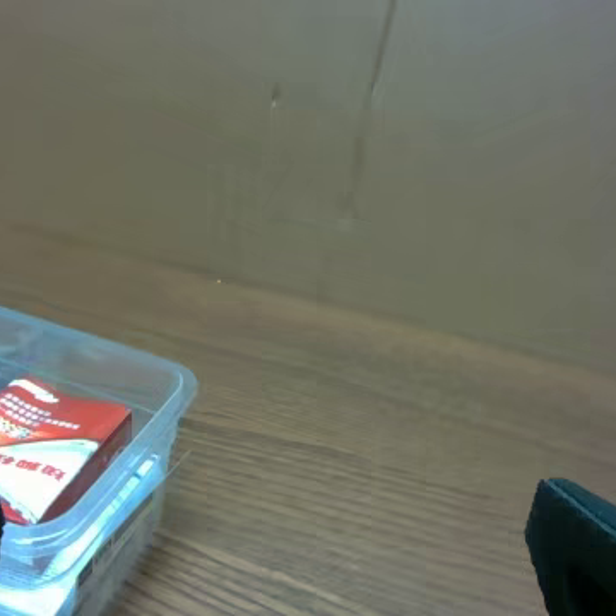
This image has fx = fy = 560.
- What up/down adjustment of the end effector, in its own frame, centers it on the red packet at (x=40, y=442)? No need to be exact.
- The gripper should go 4 inches down.
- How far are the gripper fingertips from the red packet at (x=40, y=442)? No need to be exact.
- Distance is 8 inches.
